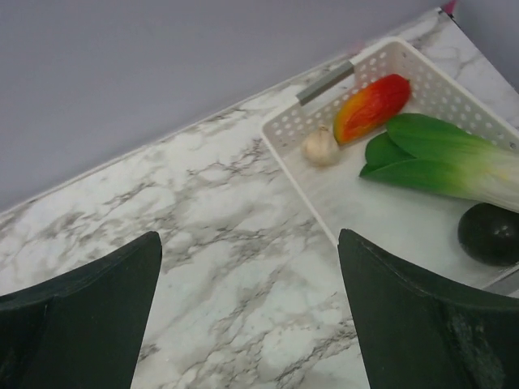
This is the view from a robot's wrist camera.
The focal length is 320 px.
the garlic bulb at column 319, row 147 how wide roughly 5.0 cm
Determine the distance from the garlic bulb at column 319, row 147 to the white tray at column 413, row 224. roughly 14.8 cm
